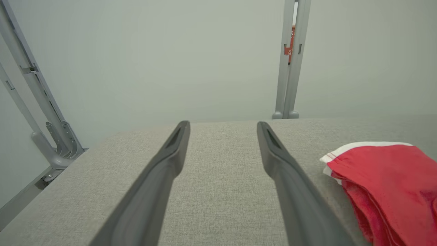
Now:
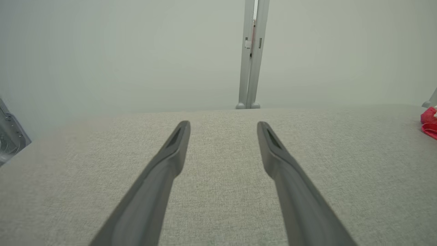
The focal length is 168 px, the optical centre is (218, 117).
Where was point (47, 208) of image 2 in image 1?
[105, 218]
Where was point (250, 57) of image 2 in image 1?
[289, 64]
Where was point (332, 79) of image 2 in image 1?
[382, 84]
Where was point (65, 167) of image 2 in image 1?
[119, 177]
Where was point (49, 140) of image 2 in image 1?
[102, 149]
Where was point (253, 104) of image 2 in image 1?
[291, 112]
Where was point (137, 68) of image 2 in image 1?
[175, 79]
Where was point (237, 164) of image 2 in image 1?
hidden
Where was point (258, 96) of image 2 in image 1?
[297, 104]
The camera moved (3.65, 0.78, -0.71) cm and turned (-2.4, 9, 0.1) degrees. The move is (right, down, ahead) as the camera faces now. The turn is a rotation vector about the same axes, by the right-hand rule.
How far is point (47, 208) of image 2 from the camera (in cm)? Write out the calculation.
Match in image 1: (105, 218)
Lens distortion: too large to triangulate
Depth by eye ≈ 19.0 cm
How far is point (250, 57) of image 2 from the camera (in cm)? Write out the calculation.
Match in image 1: (289, 64)
Lens distortion: small
Corrected for the turn = (289, 64) rotated by (2.4, -9, -0.1) degrees = (260, 59)
Disparity in x = 260 - 250 = 10 px
Pixels from centre = 260 - 218 = 42 px
Depth = (focal length × move right - pixels from centre × move ahead) / disparity = (168 × 3.65 - 42 × (-0.71)) / 10 = (613.2 - (-29.82)) / 10 = 643.02 / 10 = 64.3 cm
